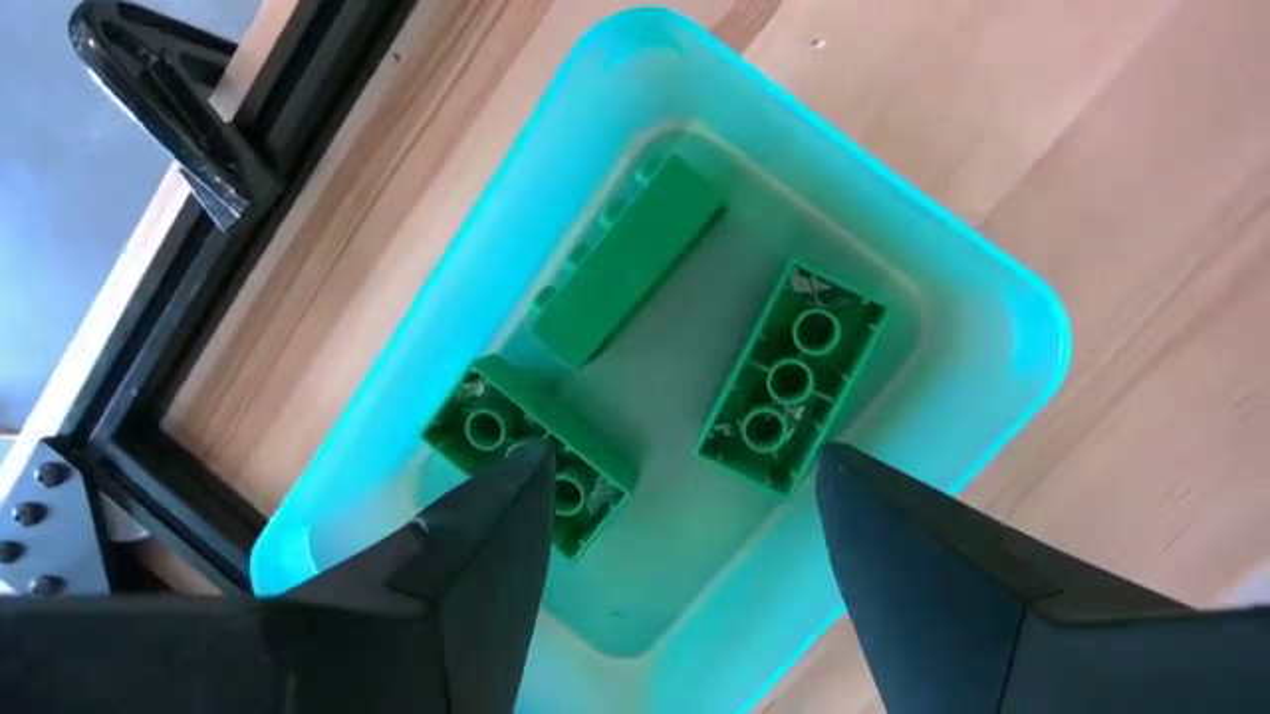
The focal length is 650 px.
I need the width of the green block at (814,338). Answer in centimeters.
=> Around 3.3 centimeters
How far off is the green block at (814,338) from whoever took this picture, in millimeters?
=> Around 190 millimeters
